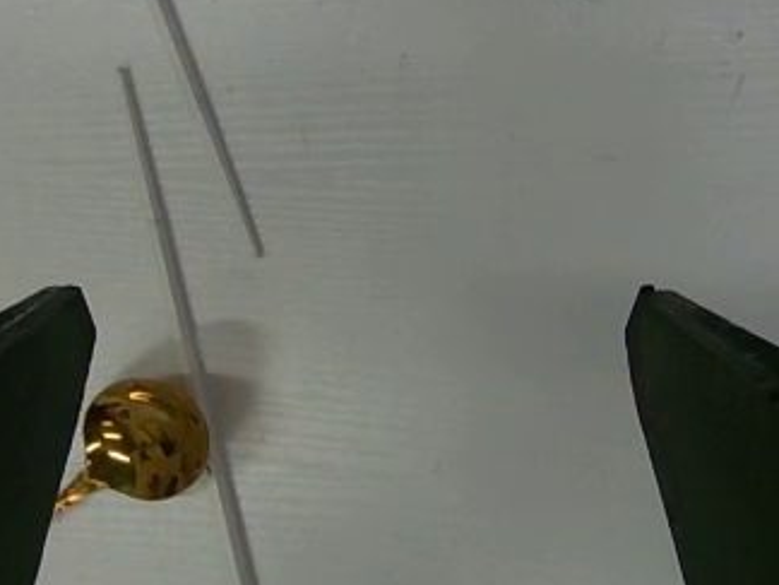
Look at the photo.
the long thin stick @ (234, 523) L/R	left
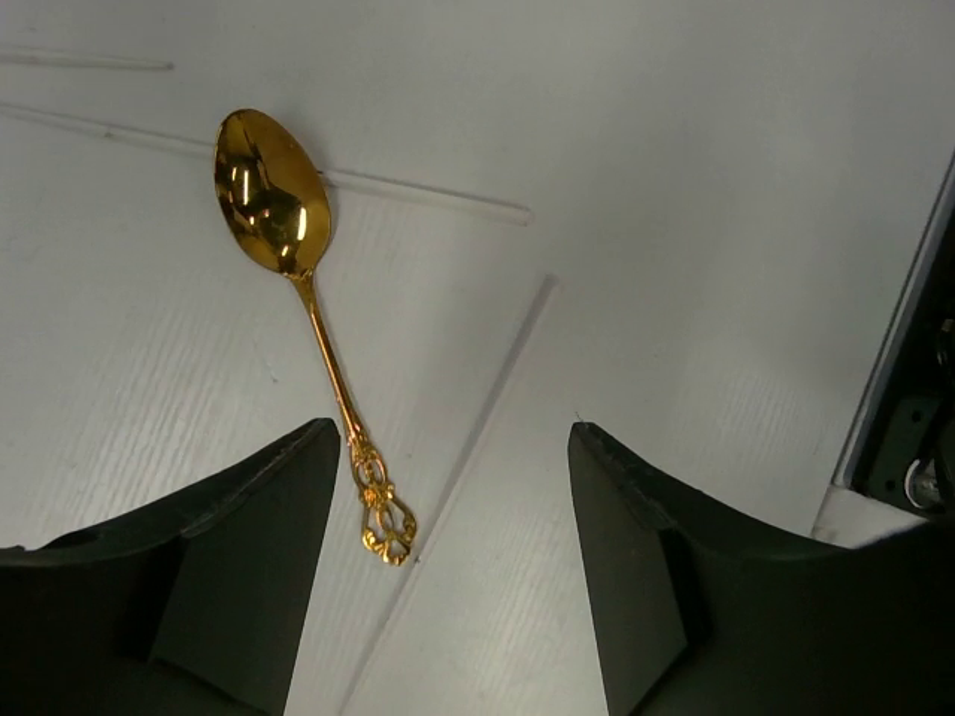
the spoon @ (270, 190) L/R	left
